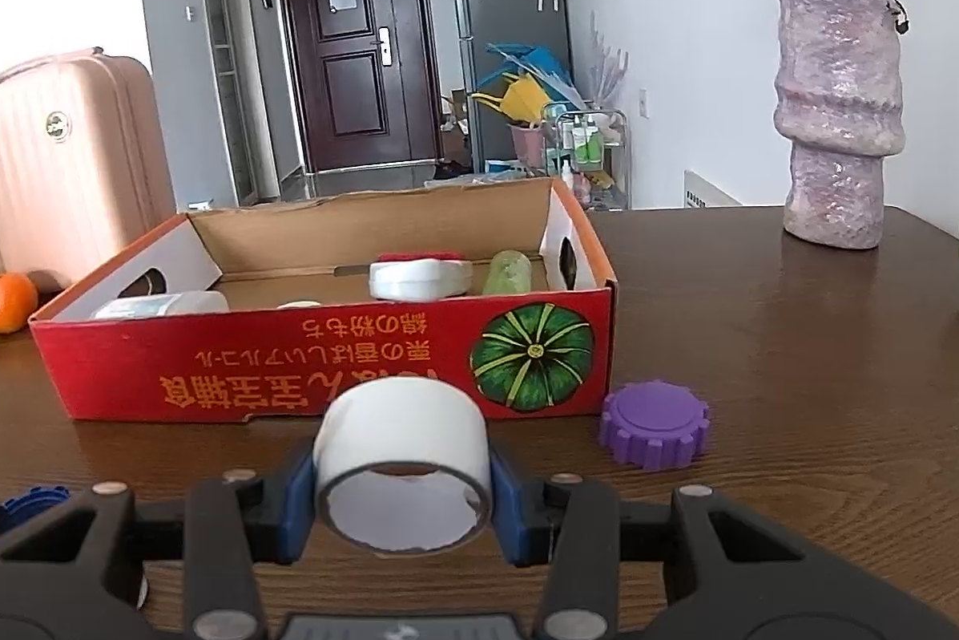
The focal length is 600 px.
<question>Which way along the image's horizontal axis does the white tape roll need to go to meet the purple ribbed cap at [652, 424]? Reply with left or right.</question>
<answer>right</answer>
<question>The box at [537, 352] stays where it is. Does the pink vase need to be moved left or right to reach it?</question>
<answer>left</answer>
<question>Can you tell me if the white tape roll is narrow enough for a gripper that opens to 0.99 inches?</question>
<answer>no</answer>
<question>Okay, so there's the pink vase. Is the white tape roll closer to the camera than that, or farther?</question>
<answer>closer</answer>
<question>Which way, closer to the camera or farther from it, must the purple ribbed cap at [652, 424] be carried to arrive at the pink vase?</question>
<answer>farther</answer>
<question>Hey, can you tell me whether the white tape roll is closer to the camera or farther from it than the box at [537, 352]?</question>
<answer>closer</answer>
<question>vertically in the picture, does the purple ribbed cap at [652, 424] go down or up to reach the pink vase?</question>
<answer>up</answer>
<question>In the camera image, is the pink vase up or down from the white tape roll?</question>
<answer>up</answer>
